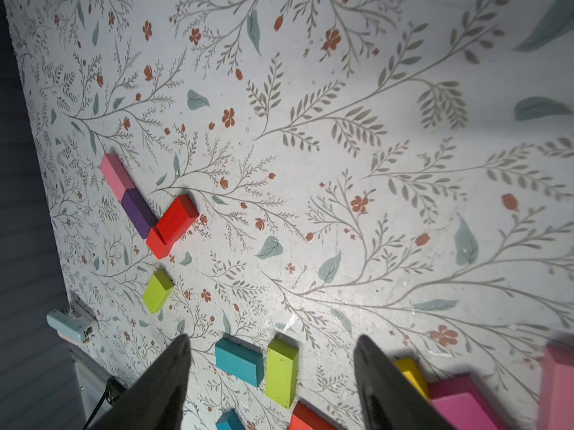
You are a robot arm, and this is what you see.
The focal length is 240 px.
Right now, the long red block @ x=181, y=214 is 21.3 centimeters from the gripper tips.
Depth aside, aligning with the pink block @ x=458, y=399 needs a move of 12.5 centimeters right and 9.4 centimeters down.
Distance from the fingertips to the purple block @ x=135, y=206: 29.3 centimeters.
